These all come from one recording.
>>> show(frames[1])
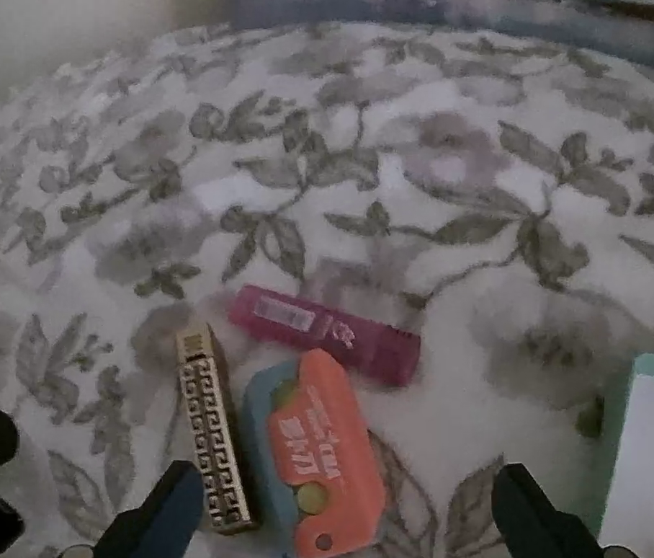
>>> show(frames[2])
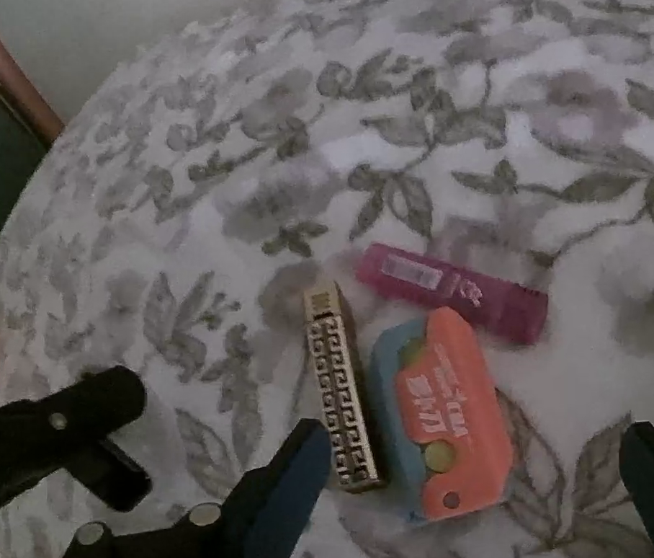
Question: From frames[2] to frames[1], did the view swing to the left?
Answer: no

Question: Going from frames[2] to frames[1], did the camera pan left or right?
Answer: right

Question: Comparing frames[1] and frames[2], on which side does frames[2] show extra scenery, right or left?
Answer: left

